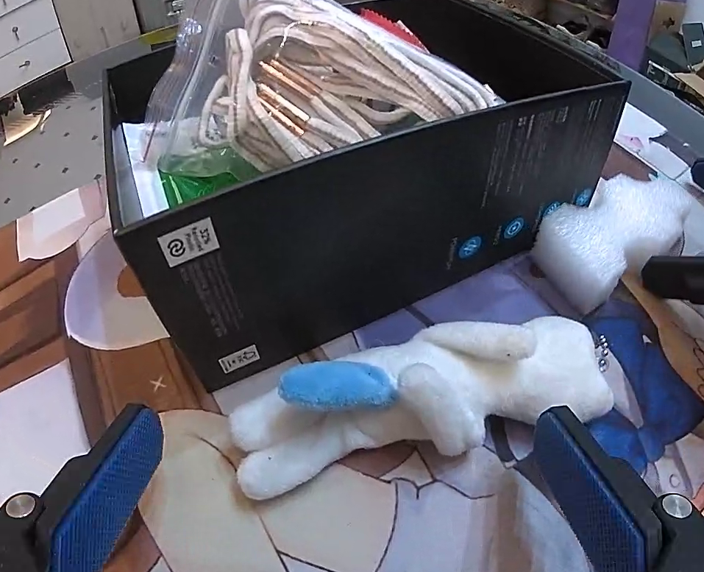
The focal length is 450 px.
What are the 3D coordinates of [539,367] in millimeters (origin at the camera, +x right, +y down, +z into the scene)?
(54, 23, 121)

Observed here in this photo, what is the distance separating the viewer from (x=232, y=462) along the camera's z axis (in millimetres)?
129

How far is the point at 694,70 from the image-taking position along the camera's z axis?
0.90 meters

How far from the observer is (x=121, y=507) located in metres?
0.08

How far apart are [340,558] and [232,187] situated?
3.98 inches

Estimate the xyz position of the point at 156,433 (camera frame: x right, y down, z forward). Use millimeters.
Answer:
(-51, 38, 106)

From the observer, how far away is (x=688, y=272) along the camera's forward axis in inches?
5.50

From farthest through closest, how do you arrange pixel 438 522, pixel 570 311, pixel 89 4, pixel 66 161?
pixel 89 4, pixel 66 161, pixel 570 311, pixel 438 522

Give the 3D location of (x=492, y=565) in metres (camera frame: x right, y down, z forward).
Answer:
(0.040, 0.079, 0.106)

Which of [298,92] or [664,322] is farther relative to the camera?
[664,322]

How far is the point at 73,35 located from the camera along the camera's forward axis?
1.29 meters

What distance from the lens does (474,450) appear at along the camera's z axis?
0.13m

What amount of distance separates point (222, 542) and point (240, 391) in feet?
0.17

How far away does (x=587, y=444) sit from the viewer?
86mm

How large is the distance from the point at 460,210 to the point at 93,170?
114.4 centimetres

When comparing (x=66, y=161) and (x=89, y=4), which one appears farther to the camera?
(x=89, y=4)

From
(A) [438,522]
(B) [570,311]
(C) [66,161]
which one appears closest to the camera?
(A) [438,522]

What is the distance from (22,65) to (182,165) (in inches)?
71.78

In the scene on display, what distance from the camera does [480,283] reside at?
170 mm

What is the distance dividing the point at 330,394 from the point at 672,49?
1453 mm

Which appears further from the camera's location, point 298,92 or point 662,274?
point 662,274

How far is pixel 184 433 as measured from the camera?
13.4 centimetres

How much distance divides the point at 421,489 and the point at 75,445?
117mm
